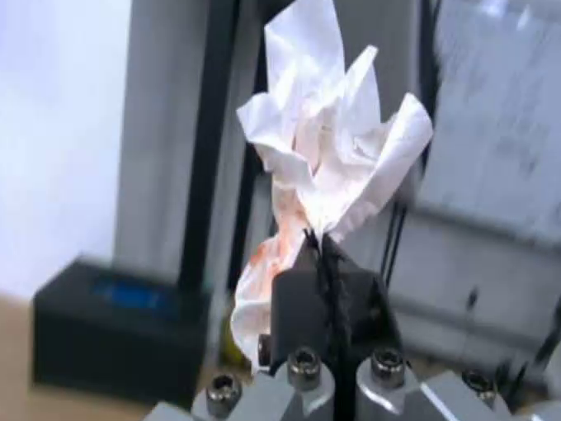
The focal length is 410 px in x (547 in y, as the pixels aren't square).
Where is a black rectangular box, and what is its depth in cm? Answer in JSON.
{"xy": [120, 334], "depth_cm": 49.2}
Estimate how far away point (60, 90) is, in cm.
59.0
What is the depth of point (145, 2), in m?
0.591
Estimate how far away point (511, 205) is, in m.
2.563
